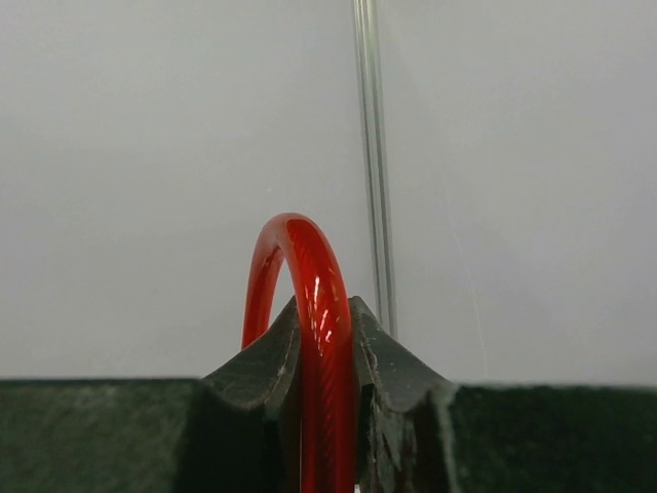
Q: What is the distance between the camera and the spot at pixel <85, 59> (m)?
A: 0.581 m.
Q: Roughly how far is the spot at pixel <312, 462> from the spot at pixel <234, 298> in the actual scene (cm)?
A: I get 64.5 cm.
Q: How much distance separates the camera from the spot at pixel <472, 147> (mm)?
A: It's roughly 650 mm from the lens.
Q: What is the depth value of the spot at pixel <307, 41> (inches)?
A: I'd estimate 29.2 in.
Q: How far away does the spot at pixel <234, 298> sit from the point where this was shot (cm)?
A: Estimated at 72.7 cm.
